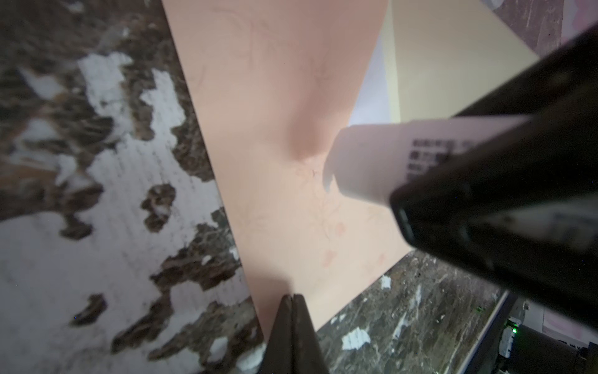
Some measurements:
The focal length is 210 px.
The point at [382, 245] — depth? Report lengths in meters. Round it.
About 0.13 m from the camera.
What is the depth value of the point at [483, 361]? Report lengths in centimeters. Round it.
Roughly 26 cm from the viewpoint.
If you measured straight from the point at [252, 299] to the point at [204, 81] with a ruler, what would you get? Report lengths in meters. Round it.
My estimate is 0.08 m.
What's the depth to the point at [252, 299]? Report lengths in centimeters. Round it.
It's 9 cm away.
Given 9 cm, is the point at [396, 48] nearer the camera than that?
no
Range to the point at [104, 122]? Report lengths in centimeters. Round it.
The depth is 6 cm.
